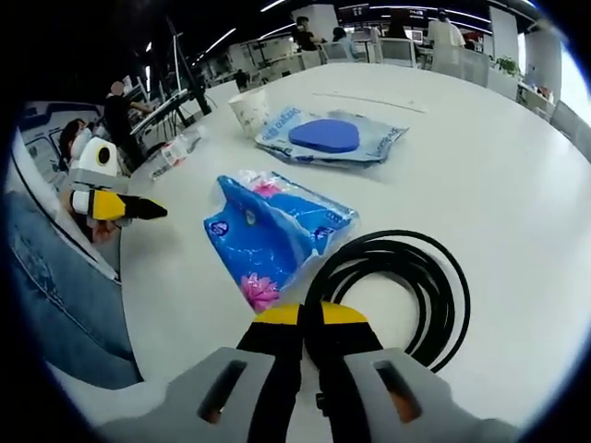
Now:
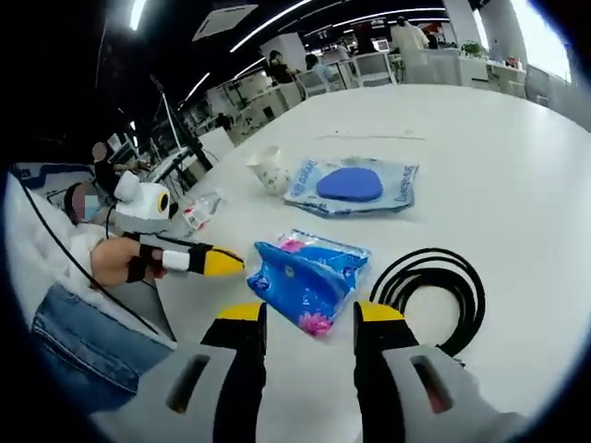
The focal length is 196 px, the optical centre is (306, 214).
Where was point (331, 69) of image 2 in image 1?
[358, 47]
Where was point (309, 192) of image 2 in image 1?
[281, 137]
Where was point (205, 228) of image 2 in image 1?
[179, 165]
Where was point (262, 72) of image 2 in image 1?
[290, 37]
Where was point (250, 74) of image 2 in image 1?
[277, 37]
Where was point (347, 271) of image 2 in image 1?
moved
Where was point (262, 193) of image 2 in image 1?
[241, 136]
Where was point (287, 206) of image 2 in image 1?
[256, 148]
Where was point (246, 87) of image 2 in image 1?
[270, 48]
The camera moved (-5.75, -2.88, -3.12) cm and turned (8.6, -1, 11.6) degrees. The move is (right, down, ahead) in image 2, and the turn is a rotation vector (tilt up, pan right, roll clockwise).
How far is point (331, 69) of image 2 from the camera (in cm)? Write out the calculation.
Same point in image 1: (358, 47)
Lens distortion: too large to triangulate
Depth ≈ 257.9 cm
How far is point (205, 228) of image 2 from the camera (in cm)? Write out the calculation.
Same point in image 1: (179, 165)
Lens distortion: too large to triangulate
Depth ≈ 40.8 cm
